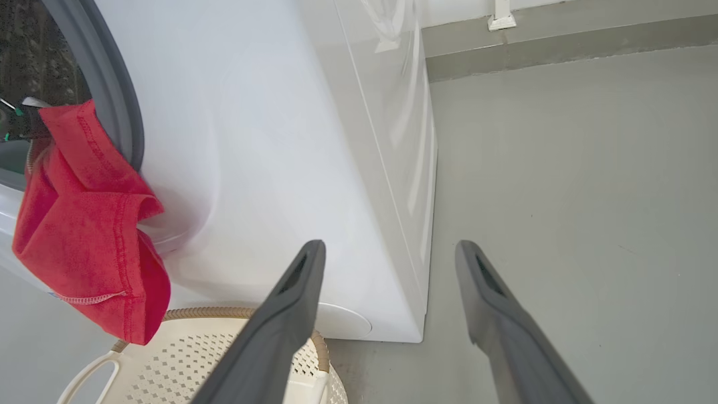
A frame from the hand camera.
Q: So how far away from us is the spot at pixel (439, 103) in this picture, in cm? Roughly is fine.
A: Approximately 80 cm.
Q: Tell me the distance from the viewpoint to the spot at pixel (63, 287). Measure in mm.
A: It's 284 mm away.
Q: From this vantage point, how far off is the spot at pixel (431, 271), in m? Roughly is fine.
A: About 0.50 m from the camera.
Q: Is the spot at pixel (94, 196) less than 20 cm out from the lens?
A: no
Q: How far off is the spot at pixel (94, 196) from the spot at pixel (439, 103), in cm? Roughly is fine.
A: ~72 cm
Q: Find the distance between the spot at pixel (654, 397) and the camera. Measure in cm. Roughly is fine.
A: Around 32 cm.
